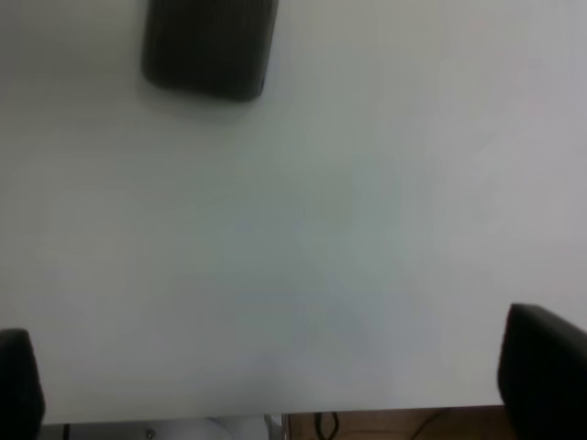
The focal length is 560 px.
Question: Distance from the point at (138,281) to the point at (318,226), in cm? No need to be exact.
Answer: 10 cm

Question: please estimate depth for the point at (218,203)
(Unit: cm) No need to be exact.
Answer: 28 cm

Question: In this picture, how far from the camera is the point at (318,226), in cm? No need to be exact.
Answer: 28 cm

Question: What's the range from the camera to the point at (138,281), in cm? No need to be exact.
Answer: 29 cm

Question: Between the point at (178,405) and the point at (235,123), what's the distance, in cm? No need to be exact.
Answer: 15 cm

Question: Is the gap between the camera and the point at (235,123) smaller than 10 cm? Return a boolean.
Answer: false

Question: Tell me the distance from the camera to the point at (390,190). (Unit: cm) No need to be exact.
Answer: 28 cm

